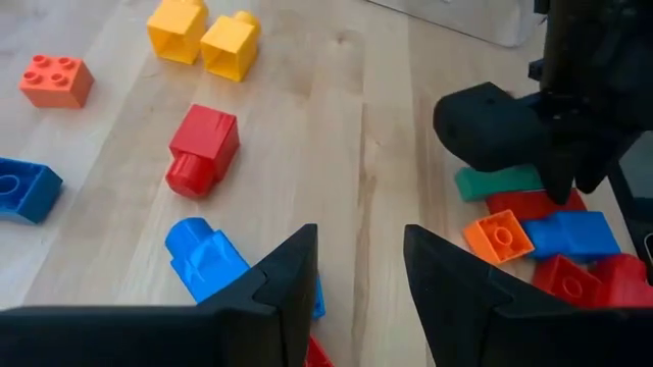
For the red block near [205, 143], the width is thirty-nine millimetres.
The distance from the camera to the orange square brick near [57, 81] is two hundred twenty-six millimetres.
In the real world, the longest dimension of the red block near [205, 143] is about sixty-one millimetres.
The camera sees the blue block near [31, 184] at a depth of one hundred ninety-six millimetres.
From the viewpoint of this photo, the red block near [205, 143] is two hundred thirteen millimetres away.
